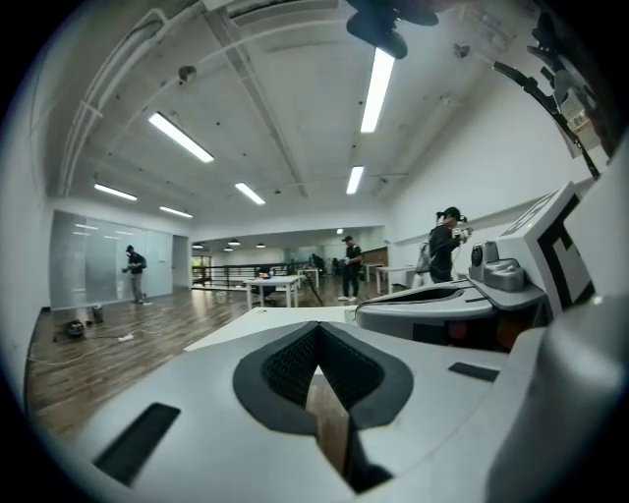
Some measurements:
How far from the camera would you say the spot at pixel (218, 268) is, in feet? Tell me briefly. 16.7 feet from the camera.
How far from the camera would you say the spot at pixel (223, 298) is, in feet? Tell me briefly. 12.5 feet from the camera.
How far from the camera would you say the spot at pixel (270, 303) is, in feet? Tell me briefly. 11.0 feet from the camera.
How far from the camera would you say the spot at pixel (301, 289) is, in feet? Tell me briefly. 16.8 feet from the camera.
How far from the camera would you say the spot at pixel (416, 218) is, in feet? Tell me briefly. 10.1 feet from the camera.
